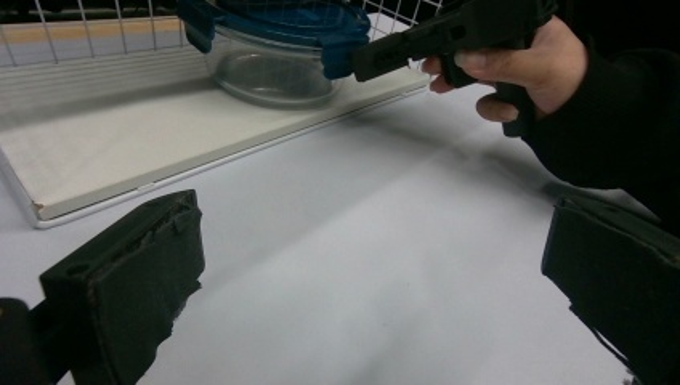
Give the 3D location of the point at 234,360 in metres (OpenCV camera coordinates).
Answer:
(-0.047, 0.075, 0.156)

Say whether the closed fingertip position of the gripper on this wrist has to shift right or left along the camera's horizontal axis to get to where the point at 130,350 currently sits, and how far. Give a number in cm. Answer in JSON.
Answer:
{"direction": "left", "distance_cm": 4.7}

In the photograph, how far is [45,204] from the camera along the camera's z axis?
0.177 metres

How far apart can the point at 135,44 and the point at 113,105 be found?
0.418 ft

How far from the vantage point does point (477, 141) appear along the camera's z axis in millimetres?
357

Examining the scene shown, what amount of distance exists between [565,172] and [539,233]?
5.9 centimetres

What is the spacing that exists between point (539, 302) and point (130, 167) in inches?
10.45

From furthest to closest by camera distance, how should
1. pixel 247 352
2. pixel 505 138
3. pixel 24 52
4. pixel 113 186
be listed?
1. pixel 505 138
2. pixel 24 52
3. pixel 113 186
4. pixel 247 352

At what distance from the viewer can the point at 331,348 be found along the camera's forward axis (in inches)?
6.63

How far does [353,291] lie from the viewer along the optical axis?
0.195 metres

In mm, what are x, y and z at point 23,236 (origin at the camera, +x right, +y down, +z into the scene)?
(-162, 22, 176)

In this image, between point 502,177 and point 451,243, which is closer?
point 451,243

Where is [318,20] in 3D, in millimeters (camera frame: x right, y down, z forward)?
(-17, -136, 273)

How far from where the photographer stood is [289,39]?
0.247 metres

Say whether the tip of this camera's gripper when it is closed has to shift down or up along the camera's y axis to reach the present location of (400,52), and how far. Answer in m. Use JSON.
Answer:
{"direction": "up", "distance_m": 0.107}

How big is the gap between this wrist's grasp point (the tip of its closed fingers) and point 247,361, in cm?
9.6

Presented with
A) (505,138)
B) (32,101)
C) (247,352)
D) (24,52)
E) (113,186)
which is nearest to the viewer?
(247,352)

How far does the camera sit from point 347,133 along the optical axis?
31.5 cm

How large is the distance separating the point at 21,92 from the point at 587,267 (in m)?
0.328

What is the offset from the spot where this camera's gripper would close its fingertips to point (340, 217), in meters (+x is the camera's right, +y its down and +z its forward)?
(-0.009, 0.009, 0.122)

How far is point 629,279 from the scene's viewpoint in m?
0.067

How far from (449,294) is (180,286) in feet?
0.557

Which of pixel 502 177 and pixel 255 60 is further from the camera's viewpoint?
pixel 502 177

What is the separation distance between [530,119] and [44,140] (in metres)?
0.336

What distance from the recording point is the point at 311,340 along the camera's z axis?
0.170 m

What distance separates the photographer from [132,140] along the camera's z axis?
22.7cm

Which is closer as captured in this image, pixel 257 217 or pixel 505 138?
pixel 257 217
